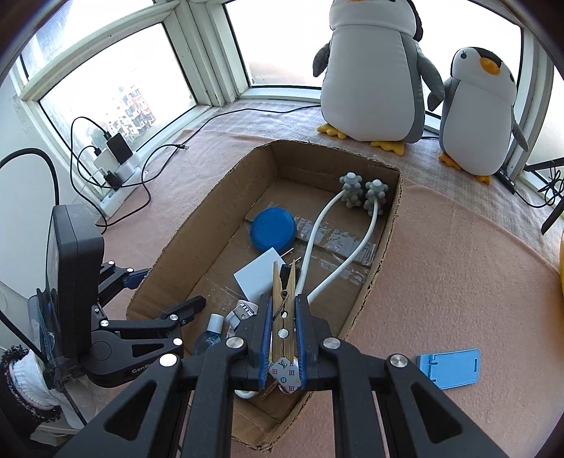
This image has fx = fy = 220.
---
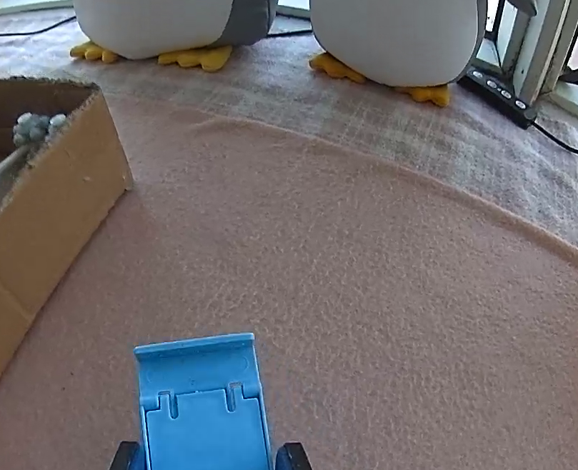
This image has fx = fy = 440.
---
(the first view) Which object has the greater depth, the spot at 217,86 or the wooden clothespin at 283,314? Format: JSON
{"value": "spot at 217,86"}
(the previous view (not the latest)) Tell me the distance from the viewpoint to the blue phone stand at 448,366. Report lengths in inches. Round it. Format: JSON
{"value_in": 5}
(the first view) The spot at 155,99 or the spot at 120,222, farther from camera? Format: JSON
{"value": "spot at 155,99"}
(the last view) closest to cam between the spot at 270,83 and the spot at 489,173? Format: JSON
{"value": "spot at 489,173"}
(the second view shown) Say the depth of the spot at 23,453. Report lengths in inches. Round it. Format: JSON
{"value_in": 6}
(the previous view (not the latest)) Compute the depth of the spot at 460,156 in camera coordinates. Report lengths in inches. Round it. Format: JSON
{"value_in": 9}
